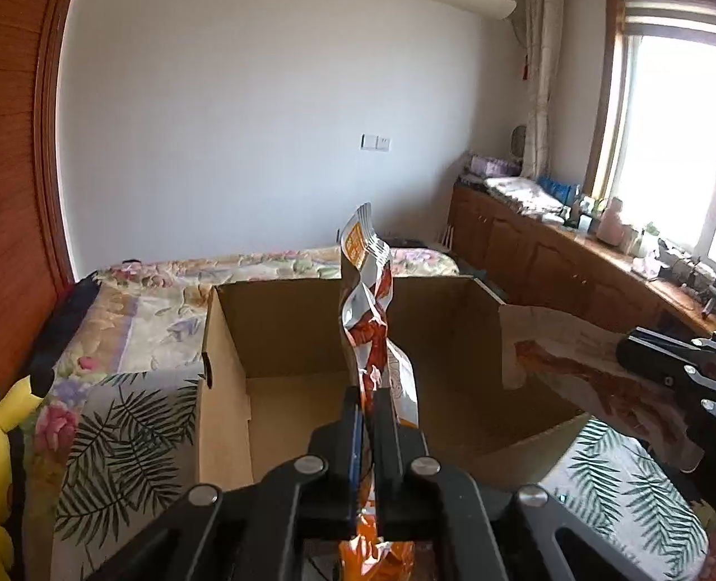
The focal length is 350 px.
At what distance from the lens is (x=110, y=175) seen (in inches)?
59.45

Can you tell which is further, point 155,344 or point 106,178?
point 106,178

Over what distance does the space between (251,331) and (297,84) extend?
173.1 cm

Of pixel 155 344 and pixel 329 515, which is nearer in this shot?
pixel 329 515

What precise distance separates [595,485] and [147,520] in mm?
456

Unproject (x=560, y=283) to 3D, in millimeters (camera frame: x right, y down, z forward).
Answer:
(928, -42, 1388)

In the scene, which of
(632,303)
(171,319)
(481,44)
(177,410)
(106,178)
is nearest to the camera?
(177,410)

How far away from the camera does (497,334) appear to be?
36.3 centimetres

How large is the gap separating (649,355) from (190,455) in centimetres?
37.1

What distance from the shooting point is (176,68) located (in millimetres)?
1359

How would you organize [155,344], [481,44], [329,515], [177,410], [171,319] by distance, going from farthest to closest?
[481,44] → [171,319] → [155,344] → [177,410] → [329,515]

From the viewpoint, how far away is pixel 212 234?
1.899 meters

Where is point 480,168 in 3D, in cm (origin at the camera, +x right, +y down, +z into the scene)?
(74.6, -76.1, 192.8)

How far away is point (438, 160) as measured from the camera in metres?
2.066

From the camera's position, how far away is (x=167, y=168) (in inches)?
63.86

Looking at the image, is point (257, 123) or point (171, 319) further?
point (257, 123)

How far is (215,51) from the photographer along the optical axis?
138.3cm

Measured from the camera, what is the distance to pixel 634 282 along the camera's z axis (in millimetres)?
997

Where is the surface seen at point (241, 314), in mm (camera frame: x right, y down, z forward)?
(-122, 24, 345)

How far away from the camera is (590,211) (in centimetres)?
147.5

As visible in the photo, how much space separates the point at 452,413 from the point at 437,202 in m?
2.043

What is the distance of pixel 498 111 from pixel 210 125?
1.809 meters

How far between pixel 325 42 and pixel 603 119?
1566 millimetres
